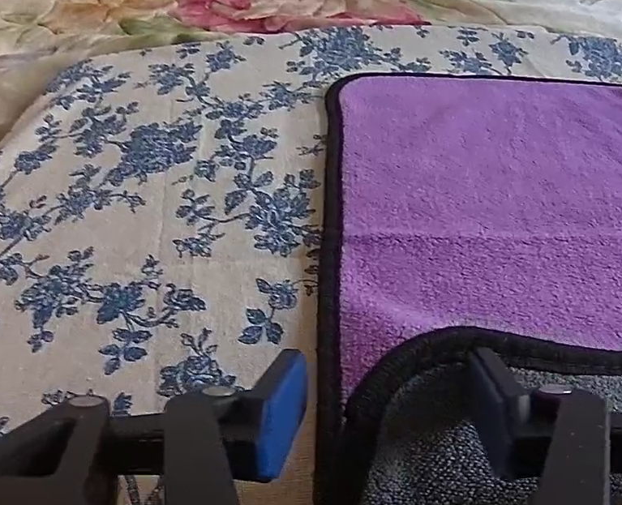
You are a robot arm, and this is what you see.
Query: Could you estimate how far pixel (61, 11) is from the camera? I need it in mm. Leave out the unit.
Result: 609
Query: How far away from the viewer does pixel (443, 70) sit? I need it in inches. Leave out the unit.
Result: 16.9
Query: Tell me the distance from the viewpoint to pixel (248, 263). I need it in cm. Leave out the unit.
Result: 25.7
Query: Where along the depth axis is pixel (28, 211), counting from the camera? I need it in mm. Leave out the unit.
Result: 290
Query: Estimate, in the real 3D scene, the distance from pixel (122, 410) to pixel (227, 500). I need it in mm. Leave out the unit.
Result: 138
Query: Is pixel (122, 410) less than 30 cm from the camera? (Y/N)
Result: Y
